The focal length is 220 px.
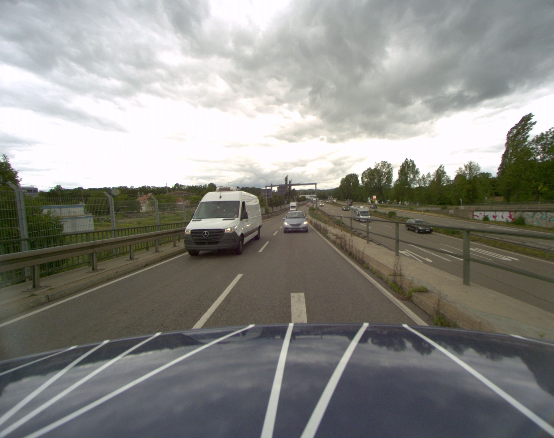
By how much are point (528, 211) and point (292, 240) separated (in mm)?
40325

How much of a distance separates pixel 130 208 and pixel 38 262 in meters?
4.15

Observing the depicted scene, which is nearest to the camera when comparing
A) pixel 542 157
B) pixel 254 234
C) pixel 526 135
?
pixel 254 234

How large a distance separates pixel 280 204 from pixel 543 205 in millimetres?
55608

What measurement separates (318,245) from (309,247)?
617 mm

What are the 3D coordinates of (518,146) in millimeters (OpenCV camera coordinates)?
(52127, -15669, 43649)

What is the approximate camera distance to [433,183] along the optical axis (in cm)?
7055

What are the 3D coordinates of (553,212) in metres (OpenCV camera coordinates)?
(36.64, -0.89, 26.74)

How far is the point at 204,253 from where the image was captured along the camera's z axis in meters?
7.70

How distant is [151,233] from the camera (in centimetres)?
976

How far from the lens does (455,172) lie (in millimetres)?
58748

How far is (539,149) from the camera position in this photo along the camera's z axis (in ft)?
123

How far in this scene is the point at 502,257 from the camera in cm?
1656

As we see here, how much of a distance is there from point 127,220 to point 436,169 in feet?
287

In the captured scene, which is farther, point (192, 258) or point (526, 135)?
point (526, 135)

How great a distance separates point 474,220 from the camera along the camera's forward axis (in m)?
37.2

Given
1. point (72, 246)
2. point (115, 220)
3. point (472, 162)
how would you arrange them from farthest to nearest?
point (472, 162), point (115, 220), point (72, 246)

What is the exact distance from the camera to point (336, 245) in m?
8.72

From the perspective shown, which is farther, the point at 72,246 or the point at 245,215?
the point at 245,215

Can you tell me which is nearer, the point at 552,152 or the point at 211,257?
the point at 211,257

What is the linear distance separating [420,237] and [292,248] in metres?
22.5

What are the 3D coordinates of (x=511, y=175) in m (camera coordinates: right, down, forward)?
(44.67, -8.33, 38.87)

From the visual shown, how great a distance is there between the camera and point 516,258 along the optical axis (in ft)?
52.7
